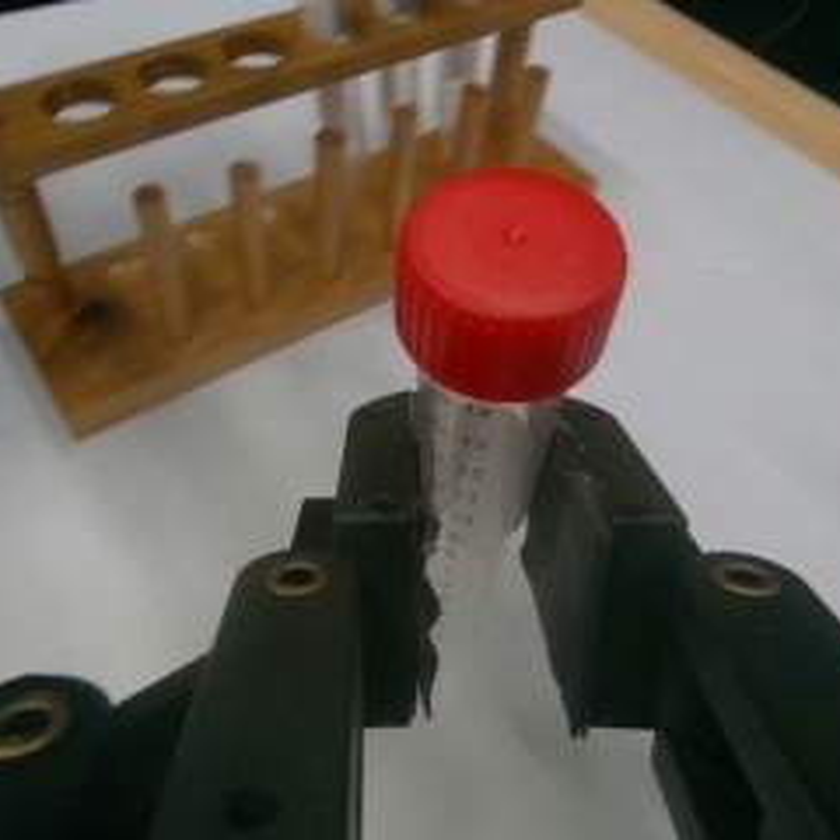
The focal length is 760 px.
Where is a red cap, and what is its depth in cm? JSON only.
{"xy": [512, 260], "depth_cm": 5.6}
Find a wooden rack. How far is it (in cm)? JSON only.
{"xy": [162, 309], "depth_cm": 25.0}
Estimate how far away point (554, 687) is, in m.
0.21
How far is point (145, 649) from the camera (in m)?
0.21
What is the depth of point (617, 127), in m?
0.39
